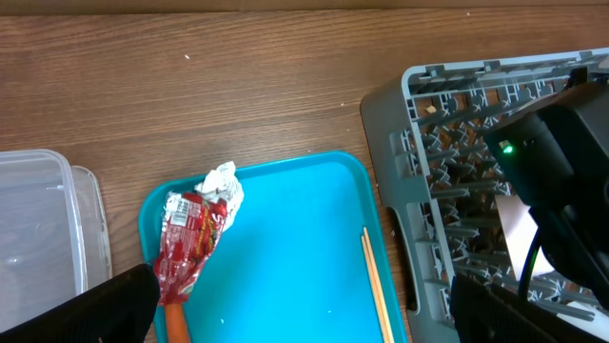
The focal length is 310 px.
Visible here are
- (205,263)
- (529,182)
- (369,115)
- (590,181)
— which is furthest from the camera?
(369,115)

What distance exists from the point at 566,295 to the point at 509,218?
8.22 inches

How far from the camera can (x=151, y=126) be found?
39.3 centimetres

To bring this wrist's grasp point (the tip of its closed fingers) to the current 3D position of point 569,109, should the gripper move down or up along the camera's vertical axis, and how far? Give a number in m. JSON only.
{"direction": "up", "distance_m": 0.070}

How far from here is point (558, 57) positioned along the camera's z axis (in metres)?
0.470

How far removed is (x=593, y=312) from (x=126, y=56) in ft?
2.408

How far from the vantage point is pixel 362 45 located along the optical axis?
1.631 feet

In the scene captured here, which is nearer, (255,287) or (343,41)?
(255,287)

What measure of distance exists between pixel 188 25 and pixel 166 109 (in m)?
0.125

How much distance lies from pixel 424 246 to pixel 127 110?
0.416m

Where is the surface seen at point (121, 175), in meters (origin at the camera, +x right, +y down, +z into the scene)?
(-0.225, 0.004, 0.375)

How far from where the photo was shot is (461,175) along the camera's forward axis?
452mm

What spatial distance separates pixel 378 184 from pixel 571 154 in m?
0.286

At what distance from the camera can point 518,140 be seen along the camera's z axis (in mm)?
200

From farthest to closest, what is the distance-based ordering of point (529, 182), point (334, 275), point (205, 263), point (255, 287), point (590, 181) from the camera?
point (334, 275)
point (255, 287)
point (205, 263)
point (529, 182)
point (590, 181)

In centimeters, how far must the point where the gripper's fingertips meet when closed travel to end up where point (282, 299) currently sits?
33.7

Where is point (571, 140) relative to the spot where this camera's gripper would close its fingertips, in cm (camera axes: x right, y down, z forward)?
(15.9, -5.3, 8.7)

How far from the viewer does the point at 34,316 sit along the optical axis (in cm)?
33.0

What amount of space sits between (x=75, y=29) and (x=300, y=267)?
0.418 m

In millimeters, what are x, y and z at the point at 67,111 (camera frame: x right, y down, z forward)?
(-288, -73, 369)

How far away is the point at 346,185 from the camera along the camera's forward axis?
451 millimetres

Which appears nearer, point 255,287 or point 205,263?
point 205,263

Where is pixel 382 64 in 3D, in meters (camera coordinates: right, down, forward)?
(0.124, -0.176, 0.502)

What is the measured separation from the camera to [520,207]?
0.411 m

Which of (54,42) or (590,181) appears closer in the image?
(590,181)

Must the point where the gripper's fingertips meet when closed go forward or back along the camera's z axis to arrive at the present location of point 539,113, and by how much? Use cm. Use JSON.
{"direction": "forward", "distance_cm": 9.5}

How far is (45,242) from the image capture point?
0.342 meters
